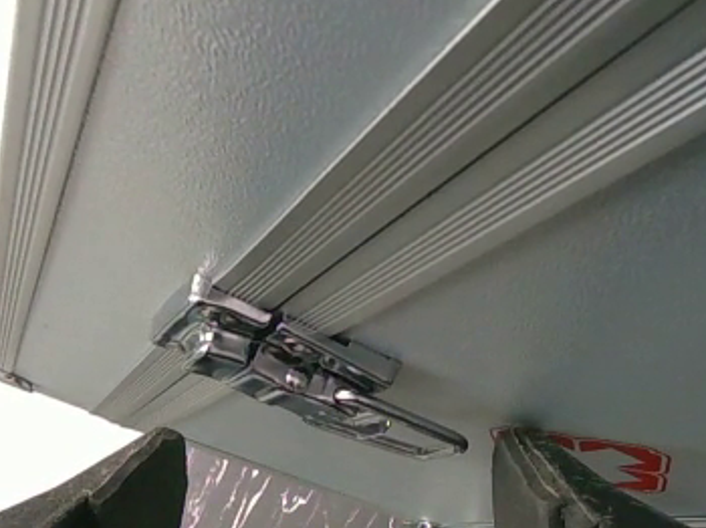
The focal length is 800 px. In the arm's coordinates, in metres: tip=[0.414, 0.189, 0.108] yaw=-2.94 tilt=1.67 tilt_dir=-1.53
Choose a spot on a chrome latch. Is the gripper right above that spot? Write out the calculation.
Chrome latch: pixel (301, 371)
Going straight down, the gripper lands at: (337, 439)
Gap right in the picture ≈ 0.010 m (measured parallel to the ground, though from here the point appears left of the landing spot)
Gap up in the picture ≈ 0.001 m
Picture right, in the arm's axes = (cos(yaw), sin(yaw)) = (cos(-2.94), sin(-2.94)) = (-0.980, -0.200)
Picture up, in the arm's axes = (-sin(yaw), cos(yaw)) = (0.200, -0.980)
Move = gap right × picture right + gap up × picture up = 0.010 × (-0.980, -0.200) + 0.001 × (0.200, -0.980) = (-0.010, -0.003) m
Goal = tip + move = (0.414, 0.189) + (-0.010, -0.003) = (0.404, 0.186) m
Distance to move = √((-0.010)² + (-0.003)²) = 0.010 m
Lined up (within 0.02 m)? 0.010 < 0.02, so yes
